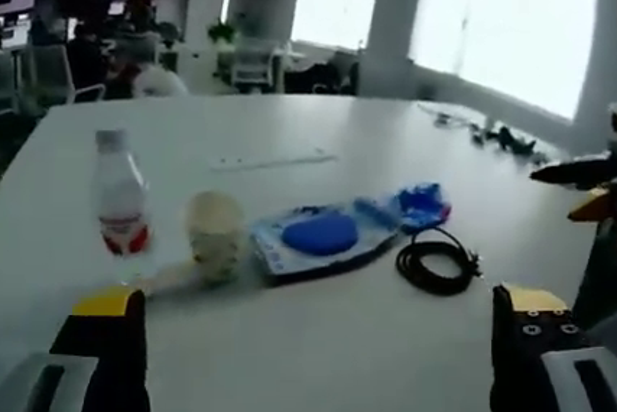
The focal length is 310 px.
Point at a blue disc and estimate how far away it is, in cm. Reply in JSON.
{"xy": [320, 236], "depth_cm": 39.3}
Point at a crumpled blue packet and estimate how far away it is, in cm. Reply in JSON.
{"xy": [416, 204], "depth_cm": 50.8}
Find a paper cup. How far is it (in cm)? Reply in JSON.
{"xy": [217, 236], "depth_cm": 26.7}
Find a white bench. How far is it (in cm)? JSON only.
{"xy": [295, 356], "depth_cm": 23.8}
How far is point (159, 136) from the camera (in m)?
0.652
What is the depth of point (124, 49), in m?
2.411
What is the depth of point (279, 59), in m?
3.313
